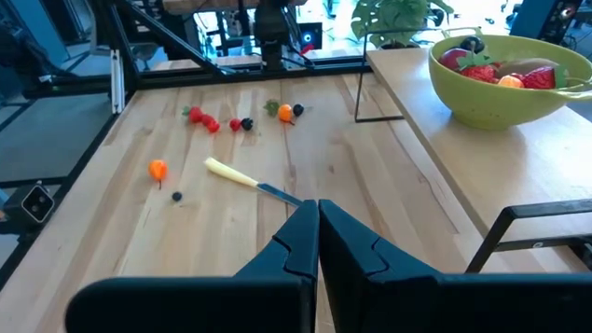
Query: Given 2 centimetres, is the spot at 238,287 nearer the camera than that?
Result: no
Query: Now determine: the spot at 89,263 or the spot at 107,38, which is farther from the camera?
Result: the spot at 107,38
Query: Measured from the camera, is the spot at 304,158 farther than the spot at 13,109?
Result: no
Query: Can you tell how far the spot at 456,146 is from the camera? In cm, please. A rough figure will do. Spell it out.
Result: thirty-two centimetres
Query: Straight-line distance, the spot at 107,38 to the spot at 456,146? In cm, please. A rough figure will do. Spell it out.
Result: seventy-five centimetres
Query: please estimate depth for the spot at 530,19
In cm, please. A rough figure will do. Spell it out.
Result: two hundred ten centimetres
